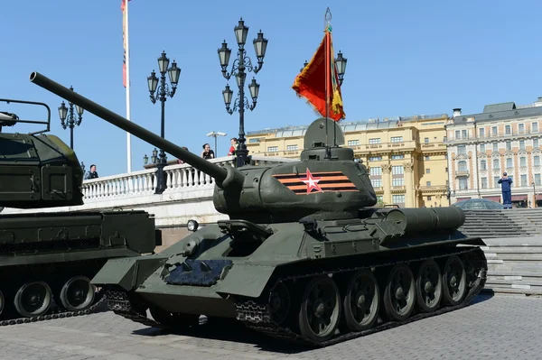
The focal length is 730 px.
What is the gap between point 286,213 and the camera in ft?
39.7

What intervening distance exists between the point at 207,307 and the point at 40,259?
5039 millimetres

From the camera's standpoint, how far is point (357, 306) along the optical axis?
11.6 meters

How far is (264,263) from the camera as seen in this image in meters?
9.97

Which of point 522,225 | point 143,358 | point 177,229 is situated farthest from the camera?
point 522,225

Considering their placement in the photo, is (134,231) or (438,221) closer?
(438,221)

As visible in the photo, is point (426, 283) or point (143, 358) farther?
point (426, 283)

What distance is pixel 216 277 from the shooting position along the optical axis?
10492 mm

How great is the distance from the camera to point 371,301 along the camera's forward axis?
11914mm

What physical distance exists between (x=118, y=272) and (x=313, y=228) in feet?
10.8

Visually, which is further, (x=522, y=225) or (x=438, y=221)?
(x=522, y=225)

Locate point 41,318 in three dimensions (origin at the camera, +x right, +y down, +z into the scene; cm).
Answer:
(-447, 271, 1416)

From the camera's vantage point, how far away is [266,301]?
9.62 metres

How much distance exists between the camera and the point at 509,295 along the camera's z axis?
16.1m

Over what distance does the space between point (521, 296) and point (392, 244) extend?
5385 millimetres

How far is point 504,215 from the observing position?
102ft

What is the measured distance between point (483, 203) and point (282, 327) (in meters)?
29.5

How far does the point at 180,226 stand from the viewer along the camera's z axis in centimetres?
2195

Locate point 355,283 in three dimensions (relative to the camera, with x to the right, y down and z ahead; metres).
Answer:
(1.34, 1.65, 11.56)

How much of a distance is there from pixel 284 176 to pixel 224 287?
9.44 ft

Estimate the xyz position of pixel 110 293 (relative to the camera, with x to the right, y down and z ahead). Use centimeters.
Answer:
(-262, 186, 1191)

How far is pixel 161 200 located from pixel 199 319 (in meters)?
9.73

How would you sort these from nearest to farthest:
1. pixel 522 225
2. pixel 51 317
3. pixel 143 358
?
pixel 143 358 < pixel 51 317 < pixel 522 225
